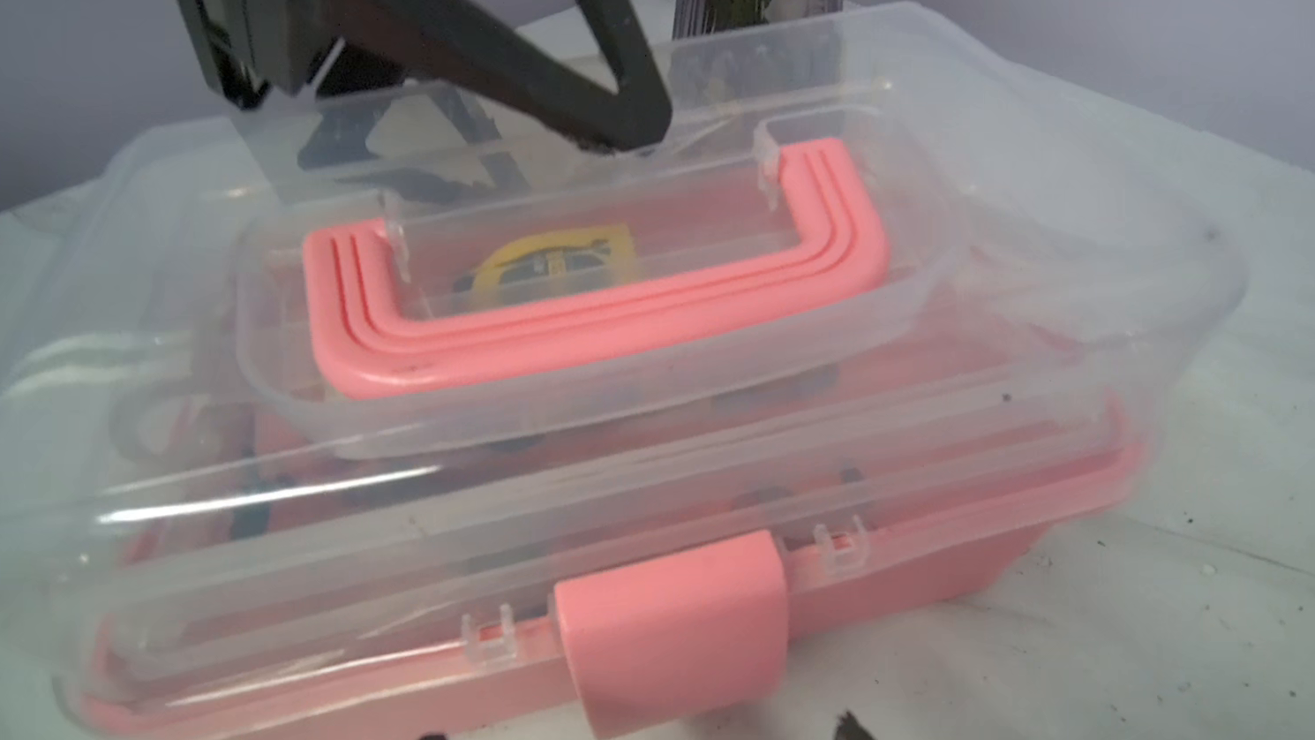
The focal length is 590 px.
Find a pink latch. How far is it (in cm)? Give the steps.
Pixel: (672, 629)
Endpoints: (568, 664), (787, 608)
Size in pixels = √((787 - 568)² + (664 - 608)²) = 226 px
True size ≈ 4.6 cm
Distance from the camera = focal length × true size / size in pixels = 590 × 4.6 / 226 = 12.0 cm
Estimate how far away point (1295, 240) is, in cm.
32.4
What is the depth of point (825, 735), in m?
0.187
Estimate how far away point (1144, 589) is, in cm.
21.0
